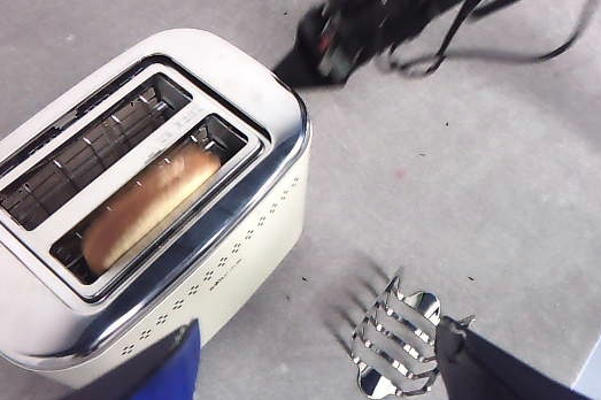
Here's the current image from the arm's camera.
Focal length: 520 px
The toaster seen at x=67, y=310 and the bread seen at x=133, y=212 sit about 7 cm from each other.
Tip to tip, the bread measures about 10 cm.
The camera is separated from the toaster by 30 cm.
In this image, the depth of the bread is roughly 32 cm.
